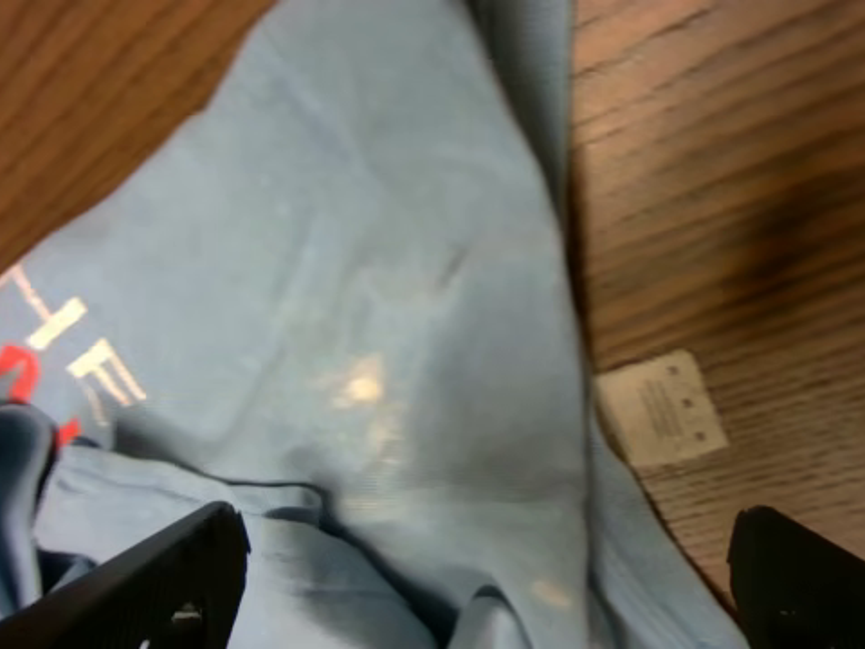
[request] how much do we translate the arm in the plane at right angles to the fingers to target the grey garment seen at (x=314, y=334)
A. left: 4.7 centimetres / up: 0.2 centimetres
B. right: 4.7 centimetres / up: 0.2 centimetres
[reply] A
[request] remaining end effector advance to the grey garment seen at (x=314, y=334)?
A. 7.2 centimetres
B. 3.9 centimetres
[reply] A
[request] How much left-right adjustment before the fingers are lined up with the white tag?
A. left: 4.2 centimetres
B. right: 4.2 centimetres
[reply] B
[request] how far ahead along the gripper direction is the white tag
A. 4.8 centimetres
B. 8.1 centimetres
C. 13.7 centimetres
D. 2.9 centimetres
[reply] A
